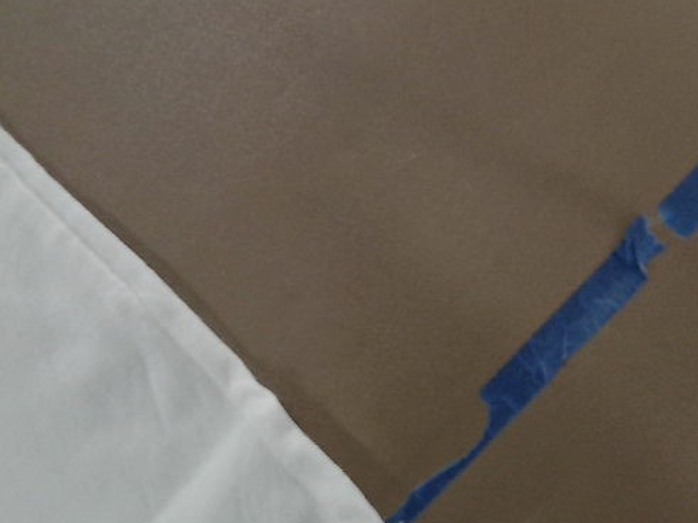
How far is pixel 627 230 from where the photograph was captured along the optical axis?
0.526ft

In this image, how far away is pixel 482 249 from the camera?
0.536 ft

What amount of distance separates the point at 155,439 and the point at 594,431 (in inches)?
4.21

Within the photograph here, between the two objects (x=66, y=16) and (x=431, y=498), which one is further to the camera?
(x=66, y=16)

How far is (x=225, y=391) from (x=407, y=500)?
2.05 inches

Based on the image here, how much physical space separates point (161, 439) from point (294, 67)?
102mm

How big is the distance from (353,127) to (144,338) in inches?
3.02

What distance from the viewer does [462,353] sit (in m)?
0.161

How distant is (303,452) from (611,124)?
110 millimetres

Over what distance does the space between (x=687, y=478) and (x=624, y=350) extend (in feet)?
0.104

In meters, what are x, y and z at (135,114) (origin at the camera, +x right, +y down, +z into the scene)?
(-0.058, -0.040, 0.177)

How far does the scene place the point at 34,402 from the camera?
167 millimetres

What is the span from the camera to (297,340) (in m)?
0.165

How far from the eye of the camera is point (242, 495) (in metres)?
0.159

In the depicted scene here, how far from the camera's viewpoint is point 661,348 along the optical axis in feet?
0.513

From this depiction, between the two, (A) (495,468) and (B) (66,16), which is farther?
(B) (66,16)

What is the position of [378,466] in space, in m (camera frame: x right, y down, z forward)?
(0.007, 0.050, 0.159)

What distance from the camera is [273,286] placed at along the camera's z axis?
167 mm

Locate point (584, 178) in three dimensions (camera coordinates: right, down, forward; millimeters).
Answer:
(57, -20, 163)

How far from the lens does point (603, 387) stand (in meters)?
0.157

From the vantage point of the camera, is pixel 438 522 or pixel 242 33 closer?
pixel 438 522
